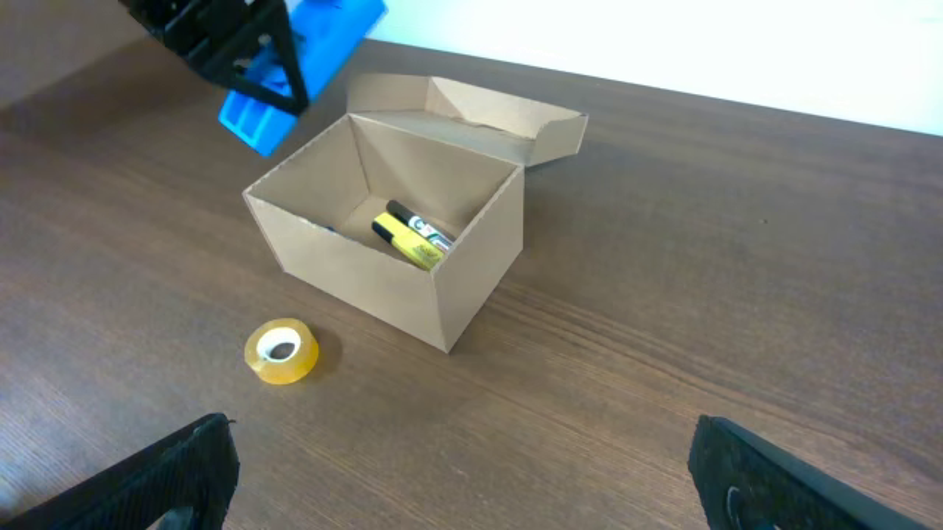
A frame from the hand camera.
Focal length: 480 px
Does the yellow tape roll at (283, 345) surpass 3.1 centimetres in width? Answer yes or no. yes
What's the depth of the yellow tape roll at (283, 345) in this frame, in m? Somewhere near 0.404 metres.
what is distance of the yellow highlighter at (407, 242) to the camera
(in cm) Estimated at 46.6 centimetres.
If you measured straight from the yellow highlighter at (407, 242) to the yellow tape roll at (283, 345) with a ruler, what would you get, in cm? Roughly 14.6 centimetres.
